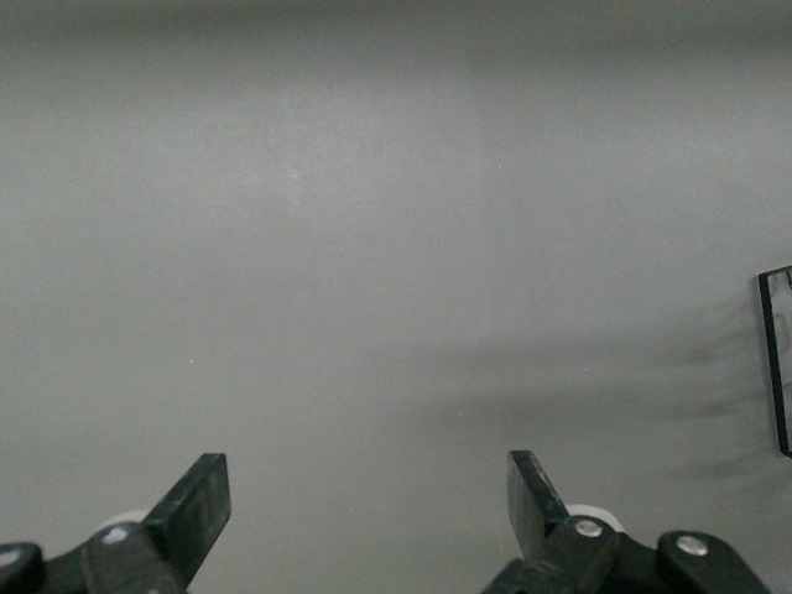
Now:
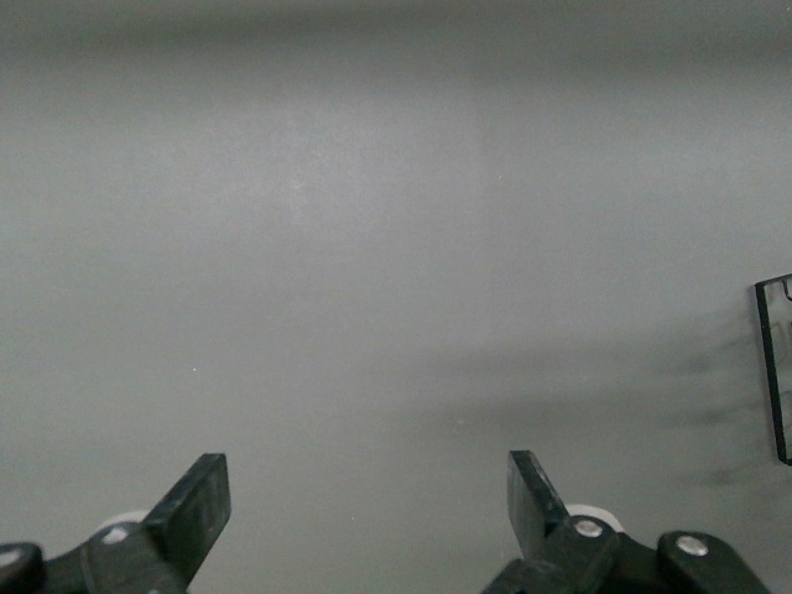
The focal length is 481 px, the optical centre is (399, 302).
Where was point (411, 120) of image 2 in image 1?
[410, 108]
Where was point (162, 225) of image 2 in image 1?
[158, 215]
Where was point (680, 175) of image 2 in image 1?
[683, 164]
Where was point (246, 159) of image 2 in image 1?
[243, 147]
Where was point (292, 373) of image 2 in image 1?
[290, 364]
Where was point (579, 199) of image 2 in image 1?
[581, 189]
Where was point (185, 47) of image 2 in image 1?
[179, 33]
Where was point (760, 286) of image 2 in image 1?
[764, 277]
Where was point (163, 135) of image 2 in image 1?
[158, 123]
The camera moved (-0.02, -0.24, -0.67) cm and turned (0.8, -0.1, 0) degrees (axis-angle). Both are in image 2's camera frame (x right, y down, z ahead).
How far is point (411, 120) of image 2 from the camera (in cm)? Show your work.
In image 1: (410, 108)
Lens distortion: small
Corrected for the turn = (410, 108) rotated by (-0.8, 0.1, 0) degrees = (411, 116)
Disparity in y = 116 − 120 = -4 px, too small to triangulate
Estimated depth ≈ 54.2 cm
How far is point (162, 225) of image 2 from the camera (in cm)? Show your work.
In image 1: (158, 215)
Lens distortion: small
Corrected for the turn = (158, 215) rotated by (-0.8, 0.1, 0) degrees = (160, 222)
Disparity in y = 222 − 225 = -3 px, too small to triangulate
Estimated depth ≈ 56.2 cm
